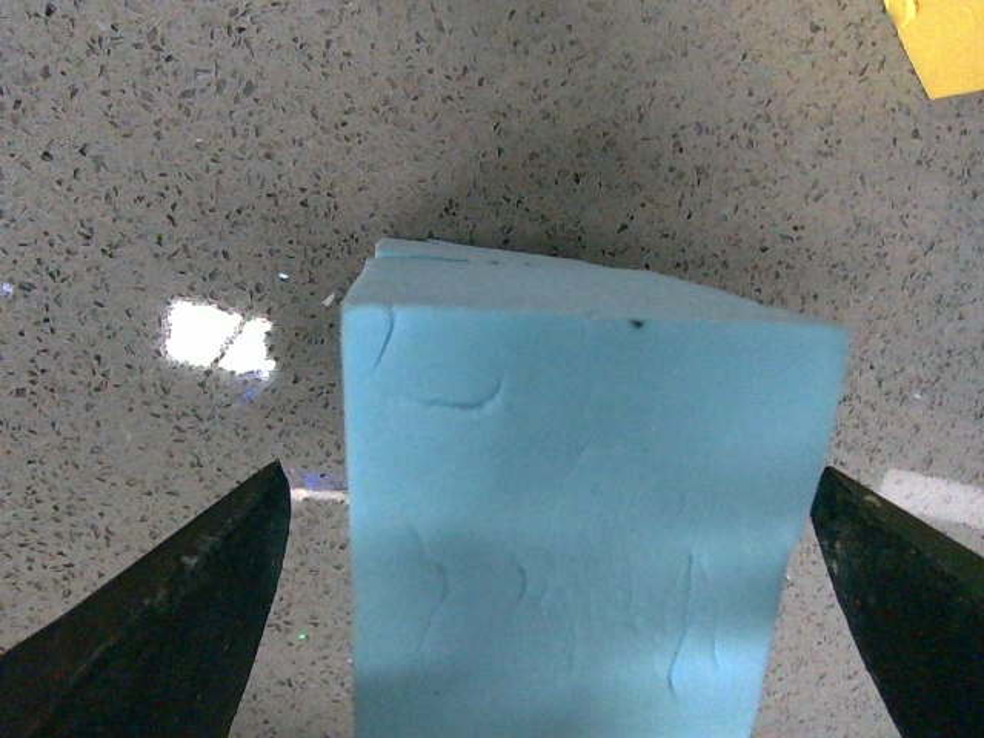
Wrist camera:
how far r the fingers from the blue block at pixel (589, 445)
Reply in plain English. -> The distance separating the blue block at pixel (589, 445) from the fingertips is 3.0 centimetres.
